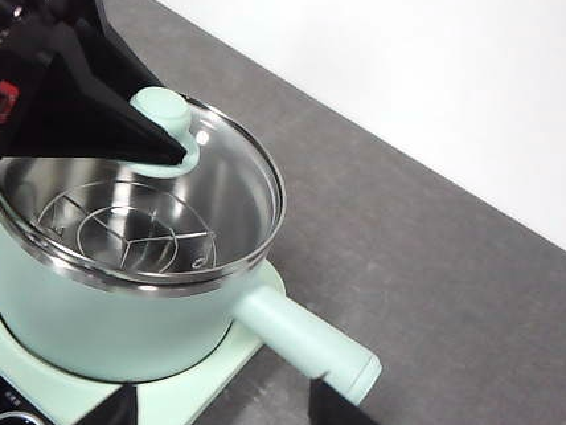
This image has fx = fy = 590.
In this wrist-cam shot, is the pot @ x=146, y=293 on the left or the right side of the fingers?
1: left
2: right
1: left
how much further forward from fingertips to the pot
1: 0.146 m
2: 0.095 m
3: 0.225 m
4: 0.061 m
1: 0.146 m
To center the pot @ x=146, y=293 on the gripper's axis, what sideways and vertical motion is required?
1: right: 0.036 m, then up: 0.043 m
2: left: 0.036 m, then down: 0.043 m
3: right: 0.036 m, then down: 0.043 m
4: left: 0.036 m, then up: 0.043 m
2: left: 0.036 m, then down: 0.043 m
